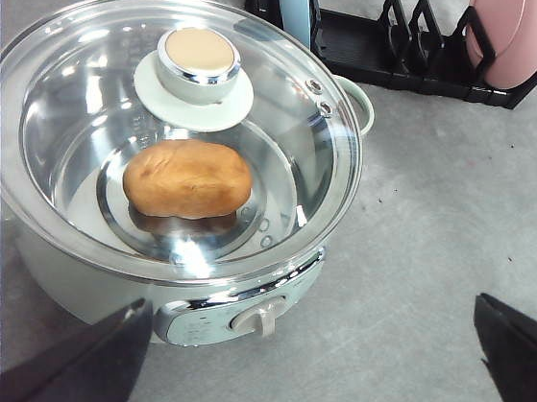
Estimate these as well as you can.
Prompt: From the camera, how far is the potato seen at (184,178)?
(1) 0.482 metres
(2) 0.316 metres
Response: (2) 0.316 metres

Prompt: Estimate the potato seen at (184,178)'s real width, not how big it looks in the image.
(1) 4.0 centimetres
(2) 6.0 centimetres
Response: (2) 6.0 centimetres

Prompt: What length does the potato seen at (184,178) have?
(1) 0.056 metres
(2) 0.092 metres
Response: (2) 0.092 metres

